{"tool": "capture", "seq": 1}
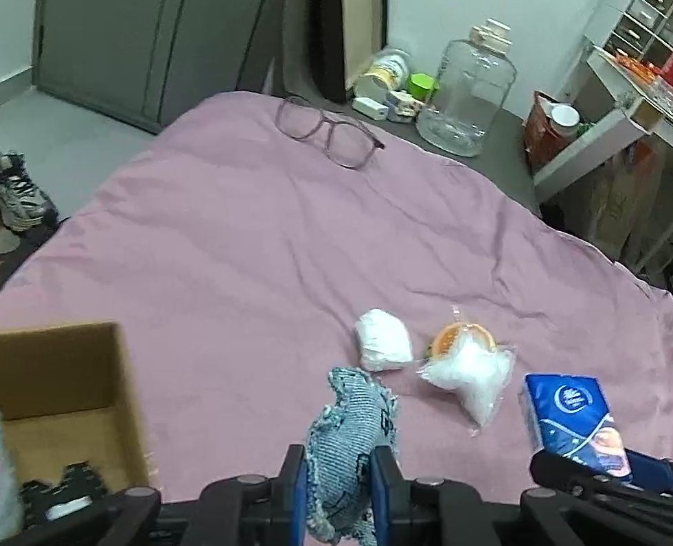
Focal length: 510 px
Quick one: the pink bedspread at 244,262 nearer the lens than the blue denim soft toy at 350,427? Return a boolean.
false
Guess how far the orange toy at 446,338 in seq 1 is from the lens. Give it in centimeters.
Its depth is about 43.3 cm.
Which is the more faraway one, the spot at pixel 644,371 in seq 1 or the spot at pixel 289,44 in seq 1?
The more distant is the spot at pixel 289,44 in seq 1.
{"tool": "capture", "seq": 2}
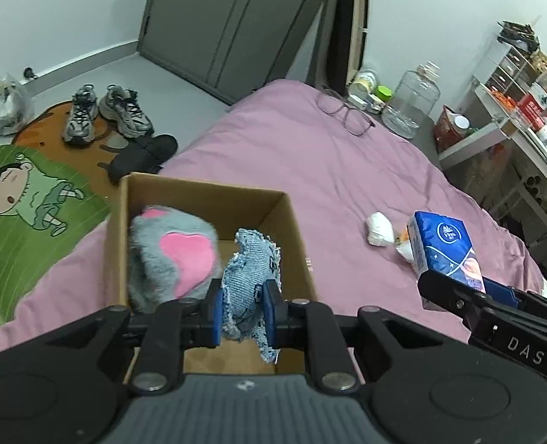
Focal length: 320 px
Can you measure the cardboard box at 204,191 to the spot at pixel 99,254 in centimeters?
Best guess: 12.6 cm.
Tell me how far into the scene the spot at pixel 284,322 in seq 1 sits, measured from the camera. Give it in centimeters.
The depth is 41.1 cm.
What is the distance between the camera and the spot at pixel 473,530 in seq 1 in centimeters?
I'd say 7.7 cm.
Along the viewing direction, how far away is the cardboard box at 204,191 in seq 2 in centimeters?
Its depth is about 28.6 cm.
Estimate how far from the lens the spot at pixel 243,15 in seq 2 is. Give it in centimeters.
The camera is 113.2 cm from the spot at pixel 243,15 in seq 2.
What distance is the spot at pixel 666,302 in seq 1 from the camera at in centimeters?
64.3 cm or so.
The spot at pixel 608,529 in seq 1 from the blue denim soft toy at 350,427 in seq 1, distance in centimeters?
Around 8.1 cm.
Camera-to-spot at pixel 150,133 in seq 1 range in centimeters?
The spot at pixel 150,133 in seq 1 sits about 136.8 cm away.
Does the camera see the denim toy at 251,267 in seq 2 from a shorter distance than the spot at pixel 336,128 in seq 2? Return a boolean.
true
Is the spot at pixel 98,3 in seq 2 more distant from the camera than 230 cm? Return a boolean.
false
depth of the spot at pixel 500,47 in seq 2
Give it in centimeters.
It's roughly 74.5 cm from the lens.
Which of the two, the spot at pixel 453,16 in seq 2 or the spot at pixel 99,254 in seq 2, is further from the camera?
I'd go with the spot at pixel 453,16 in seq 2.
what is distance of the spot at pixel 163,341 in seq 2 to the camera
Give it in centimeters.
Approximately 7.6 cm.
